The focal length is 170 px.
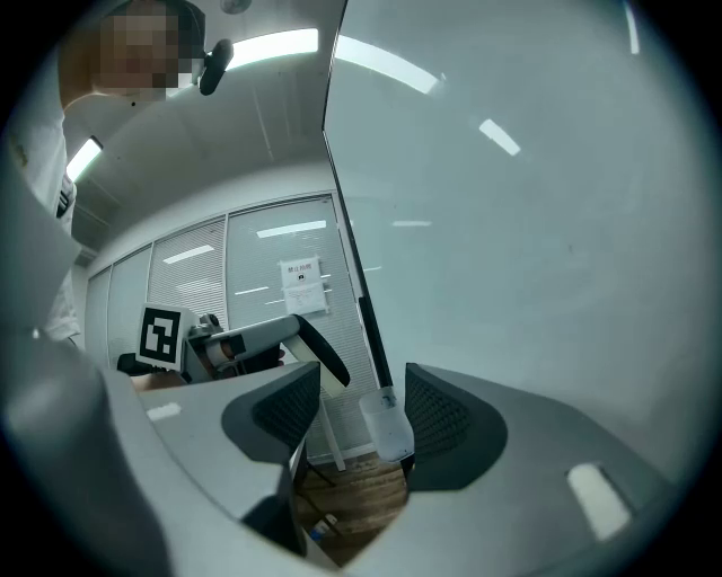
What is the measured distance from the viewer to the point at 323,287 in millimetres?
1306

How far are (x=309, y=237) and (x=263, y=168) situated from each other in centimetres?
106.2

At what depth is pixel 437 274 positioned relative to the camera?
14.1cm

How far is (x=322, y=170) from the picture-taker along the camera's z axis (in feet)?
5.137

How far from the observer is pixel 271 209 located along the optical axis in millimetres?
1402

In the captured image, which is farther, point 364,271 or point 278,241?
point 278,241

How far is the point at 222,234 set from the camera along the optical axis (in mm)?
1277

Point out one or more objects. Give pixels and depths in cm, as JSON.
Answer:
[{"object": "box", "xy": [386, 427], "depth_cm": 19.1}]

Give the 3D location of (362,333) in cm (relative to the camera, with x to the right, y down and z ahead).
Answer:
(0.6, 36.6, 127.8)

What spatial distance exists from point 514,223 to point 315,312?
4.226 feet

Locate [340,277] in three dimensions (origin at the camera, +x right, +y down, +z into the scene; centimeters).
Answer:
(-17.4, -6.1, 135.3)

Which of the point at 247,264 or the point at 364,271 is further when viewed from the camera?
the point at 247,264

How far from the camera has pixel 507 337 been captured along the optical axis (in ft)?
0.282

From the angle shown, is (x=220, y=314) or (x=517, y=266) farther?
(x=220, y=314)

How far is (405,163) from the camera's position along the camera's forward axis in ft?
0.466

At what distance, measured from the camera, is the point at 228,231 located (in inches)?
50.77

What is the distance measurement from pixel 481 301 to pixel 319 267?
1318mm

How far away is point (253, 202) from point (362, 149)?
1671mm
